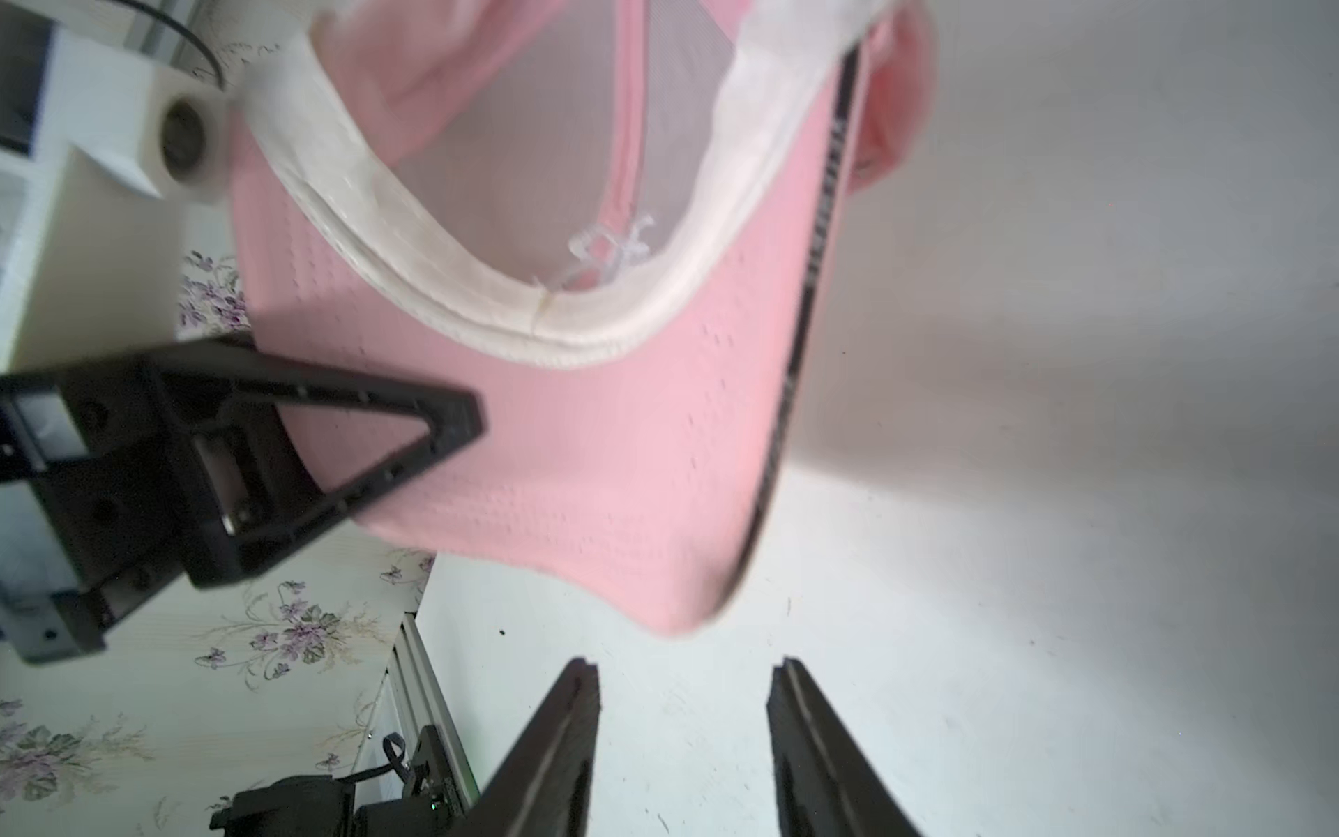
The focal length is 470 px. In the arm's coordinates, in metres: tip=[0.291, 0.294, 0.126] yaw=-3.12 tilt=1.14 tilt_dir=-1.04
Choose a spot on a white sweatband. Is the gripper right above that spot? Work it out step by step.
White sweatband: at (434, 239)
Where the gripper would land: (927, 675)
Error right in the image ~ -0.050 m
Error up in the image ~ 0.111 m
Image right, in the arm's axes = (cos(yaw), sin(yaw)) = (cos(-3.12), sin(-3.12)) = (-1.000, -0.022)
Image up, in the arm's axes = (-sin(yaw), cos(yaw)) = (0.022, -1.000)
Move = error right * image right + error up * image up = -0.050 * (-1.000, -0.022) + 0.111 * (0.022, -1.000) = (0.052, -0.110) m
Goal = tip + move = (0.291, 0.294) + (0.052, -0.110) = (0.343, 0.184) m
Distance to move = sqrt(0.052**2 + (-0.110)**2) = 0.122 m
Lined up (within 0.02 m)? 0.122 >= 0.02, so no
